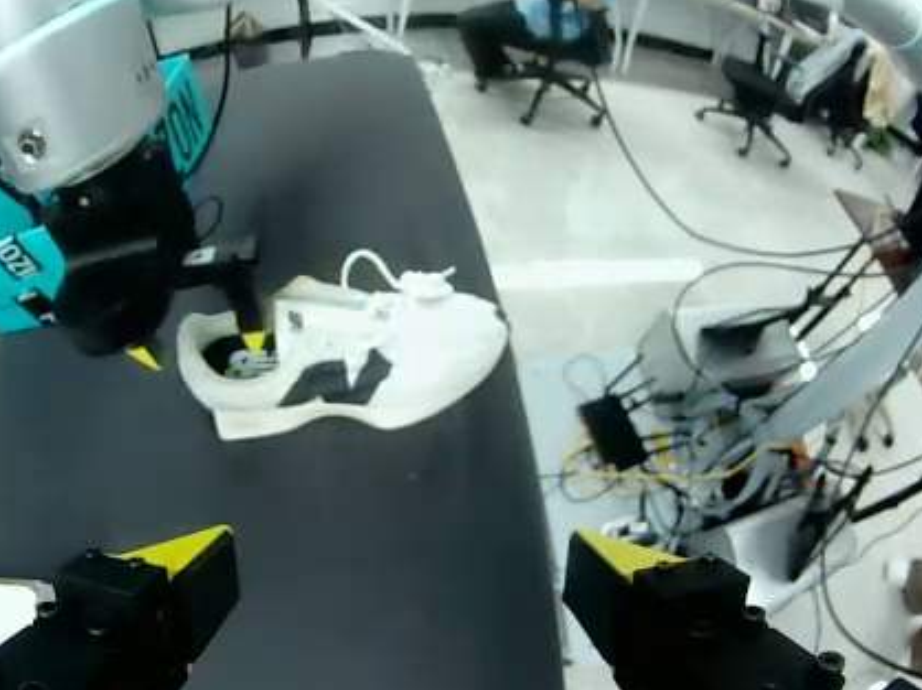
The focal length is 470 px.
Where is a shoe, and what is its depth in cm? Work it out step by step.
Position in the image: (382, 358)
Endpoints: (208, 407), (481, 300)
Size in pixels = √((481 − 208)² + (407 − 300)²) = 293 px
Physical size ≈ 25.5 cm
Depth = focal length × physical size ÷ size in pixels = 470 × 25.5 ÷ 293 = 40.9 cm
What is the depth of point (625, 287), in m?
1.460
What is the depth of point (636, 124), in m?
2.047
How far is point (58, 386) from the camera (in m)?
0.445
